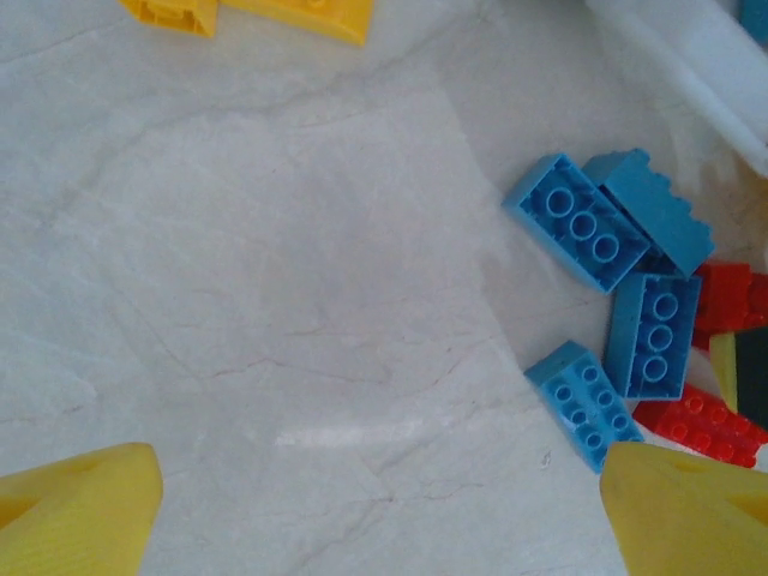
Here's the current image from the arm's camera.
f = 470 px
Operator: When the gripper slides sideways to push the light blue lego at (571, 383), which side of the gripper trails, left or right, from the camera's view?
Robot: left
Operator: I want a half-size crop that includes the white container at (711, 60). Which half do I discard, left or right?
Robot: left
